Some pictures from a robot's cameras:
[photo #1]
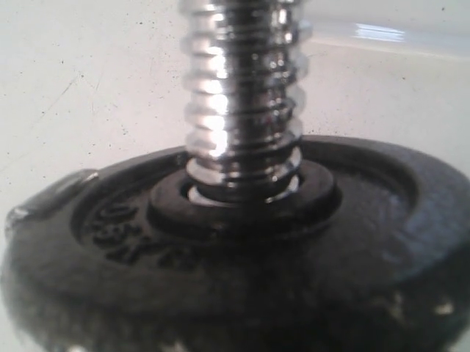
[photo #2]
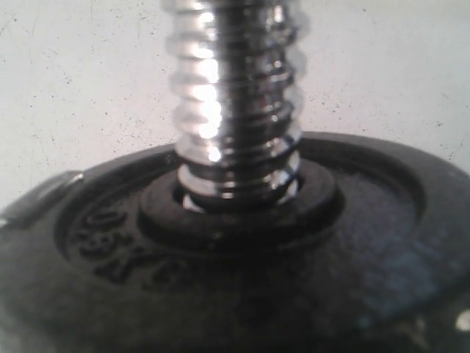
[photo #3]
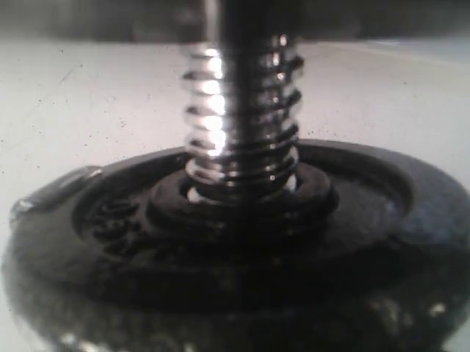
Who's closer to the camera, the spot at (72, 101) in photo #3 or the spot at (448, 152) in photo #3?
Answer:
The spot at (448, 152) in photo #3
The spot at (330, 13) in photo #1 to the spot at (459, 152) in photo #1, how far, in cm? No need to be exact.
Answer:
12 cm
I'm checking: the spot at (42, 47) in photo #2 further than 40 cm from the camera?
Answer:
No
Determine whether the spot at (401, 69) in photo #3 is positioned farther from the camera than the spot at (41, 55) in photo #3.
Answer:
No
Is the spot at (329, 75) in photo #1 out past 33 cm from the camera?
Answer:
No
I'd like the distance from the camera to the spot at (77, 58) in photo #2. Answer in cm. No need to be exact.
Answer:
22 cm
